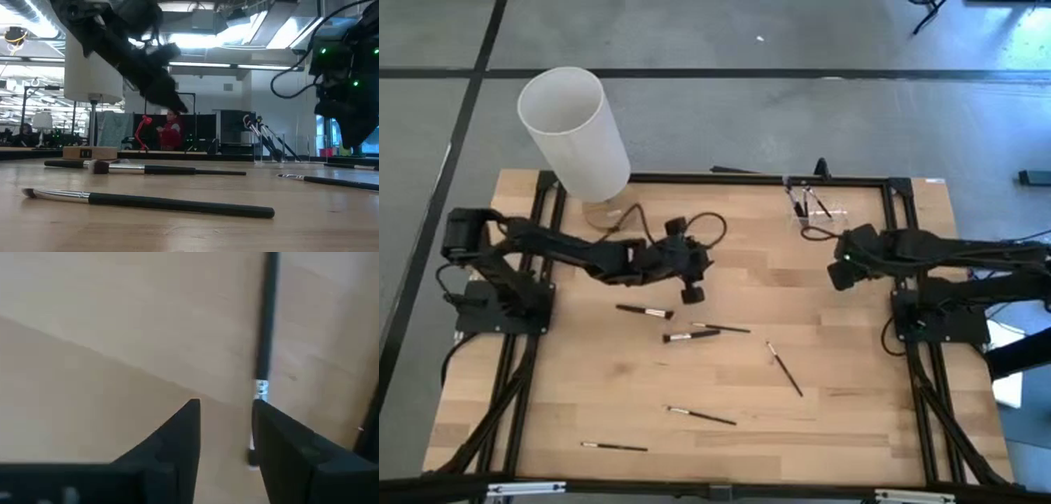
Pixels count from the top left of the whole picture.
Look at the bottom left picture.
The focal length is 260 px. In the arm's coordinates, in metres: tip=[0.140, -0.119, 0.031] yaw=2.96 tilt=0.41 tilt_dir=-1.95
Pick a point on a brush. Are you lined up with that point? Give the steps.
Brush: pixel (266, 332)
Where the gripper would land: (215, 406)
Offset right in the picture ≈ 0.031 m
Offset up in the picture ≈ 0.044 m
Picture right, in the arm's axes = (cos(yaw), sin(yaw)) = (cos(2.96), sin(2.96)) = (-0.984, 0.181)
Picture up, in the arm's axes = (-sin(yaw), cos(yaw)) = (-0.181, -0.984)
Move = offset right × picture right + offset up × picture up = 0.031 × (-0.984, 0.181) + 0.044 × (-0.181, -0.984) = (-0.038, -0.038) m
Target = tip + move = (0.140, -0.119) + (-0.038, -0.038) = (0.102, -0.157) m
Distance to move = √((-0.038)² + (-0.038)²) = 0.054 m
Lined up (within 0.02 m)? 0.054 ≥ 0.02, so no
